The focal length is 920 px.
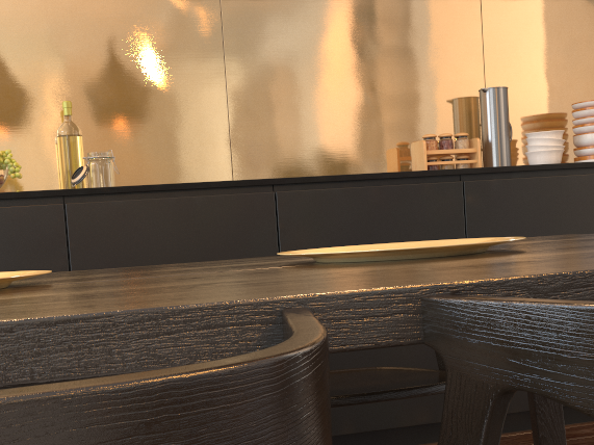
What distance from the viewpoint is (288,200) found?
111 inches

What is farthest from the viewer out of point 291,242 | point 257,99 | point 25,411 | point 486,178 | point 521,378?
point 257,99

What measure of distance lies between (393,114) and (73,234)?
1.53 meters

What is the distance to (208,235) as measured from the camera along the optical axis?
109 inches

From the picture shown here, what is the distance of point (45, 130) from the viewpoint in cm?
332

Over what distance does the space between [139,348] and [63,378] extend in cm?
6

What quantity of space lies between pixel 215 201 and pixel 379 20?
51.0 inches

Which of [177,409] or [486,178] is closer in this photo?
[177,409]

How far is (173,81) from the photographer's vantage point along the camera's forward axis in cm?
345

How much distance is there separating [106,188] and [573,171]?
61.1 inches

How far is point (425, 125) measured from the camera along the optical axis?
373 centimetres

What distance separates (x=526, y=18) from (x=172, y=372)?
3.72 m

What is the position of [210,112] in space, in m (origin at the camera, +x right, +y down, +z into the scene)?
(-0.32, -0.41, 3.49)

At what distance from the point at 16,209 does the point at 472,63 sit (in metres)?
2.01

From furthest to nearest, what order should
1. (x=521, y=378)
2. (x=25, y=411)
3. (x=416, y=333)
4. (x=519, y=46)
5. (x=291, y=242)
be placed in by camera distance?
1. (x=519, y=46)
2. (x=291, y=242)
3. (x=416, y=333)
4. (x=521, y=378)
5. (x=25, y=411)

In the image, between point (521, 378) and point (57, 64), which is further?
point (57, 64)

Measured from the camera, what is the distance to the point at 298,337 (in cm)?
50

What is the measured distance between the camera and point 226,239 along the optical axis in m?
2.77

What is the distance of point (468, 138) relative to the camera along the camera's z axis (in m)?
3.78

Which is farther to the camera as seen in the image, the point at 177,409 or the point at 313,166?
the point at 313,166

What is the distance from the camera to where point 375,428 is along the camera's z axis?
2.89m

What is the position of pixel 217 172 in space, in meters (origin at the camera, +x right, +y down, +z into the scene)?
(-0.30, -0.19, 3.49)

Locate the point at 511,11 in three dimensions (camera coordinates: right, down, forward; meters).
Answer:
(0.87, -0.85, 3.84)
